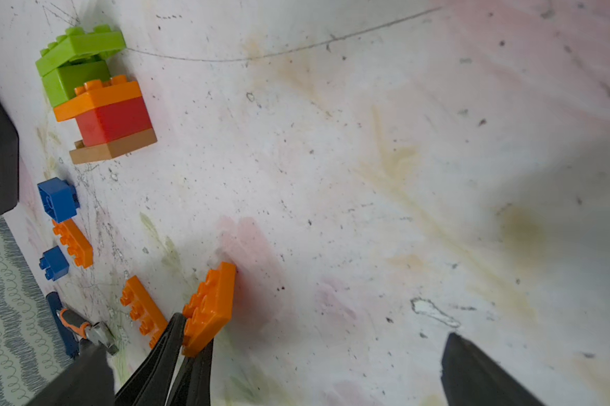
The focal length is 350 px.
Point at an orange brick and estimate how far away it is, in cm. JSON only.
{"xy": [208, 307], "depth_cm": 20.8}
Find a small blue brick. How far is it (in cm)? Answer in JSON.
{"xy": [59, 199], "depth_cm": 34.7}
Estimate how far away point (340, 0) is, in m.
0.123
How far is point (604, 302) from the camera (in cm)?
10.2
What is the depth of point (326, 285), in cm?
17.3
